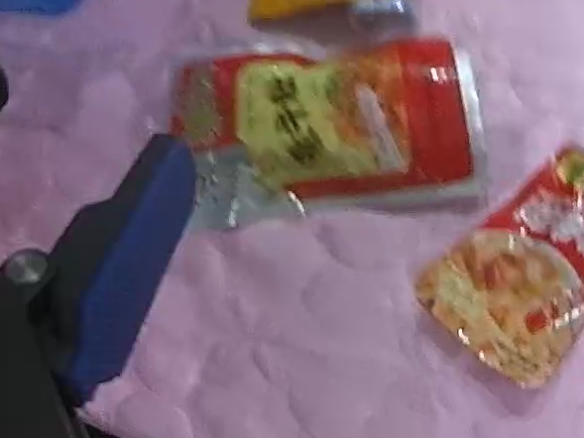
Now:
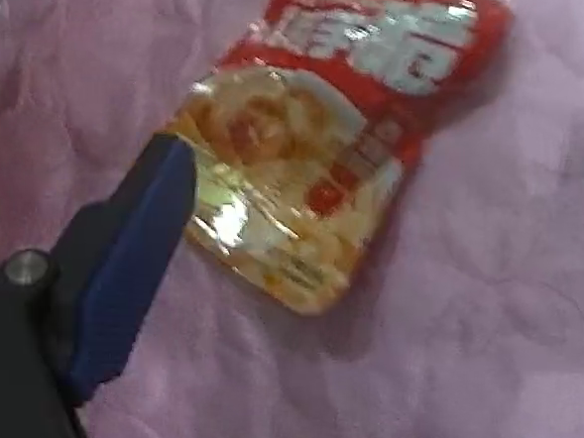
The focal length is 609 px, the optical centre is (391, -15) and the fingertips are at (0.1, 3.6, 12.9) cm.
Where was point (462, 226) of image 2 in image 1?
out of view
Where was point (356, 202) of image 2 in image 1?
[556, 327]
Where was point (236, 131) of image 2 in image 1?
[487, 269]
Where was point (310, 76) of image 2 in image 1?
[550, 249]
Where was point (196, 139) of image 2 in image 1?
[460, 268]
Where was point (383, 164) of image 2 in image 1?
[576, 307]
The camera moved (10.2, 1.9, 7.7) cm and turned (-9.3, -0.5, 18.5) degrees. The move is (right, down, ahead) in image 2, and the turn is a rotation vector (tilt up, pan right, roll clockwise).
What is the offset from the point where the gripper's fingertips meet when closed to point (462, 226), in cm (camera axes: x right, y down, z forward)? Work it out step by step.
Match in image 1: out of view, so can't triangulate
Depth ≈ 12.4 cm
Right of the camera ≈ 1.5 cm
Down from the camera ≈ 5.2 cm
Offset = (right, down, depth) − fingertips = (1.5, 5.2, 12.4) − (0.1, 3.6, 12.9) = (1.4, 1.6, -0.5) cm
Between the fingers? maybe
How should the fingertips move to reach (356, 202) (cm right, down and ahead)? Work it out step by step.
Match in image 1: (556, 327)
Lens distortion: too large to triangulate
Depth ≈ 12.4 cm
Right of the camera ≈ -0.8 cm
Down from the camera ≈ 4.6 cm
Offset = (right, down, depth) − fingertips = (-0.8, 4.6, 12.4) − (0.1, 3.6, 12.9) = (-0.9, 1.0, -0.5) cm
Between the fingers? yes
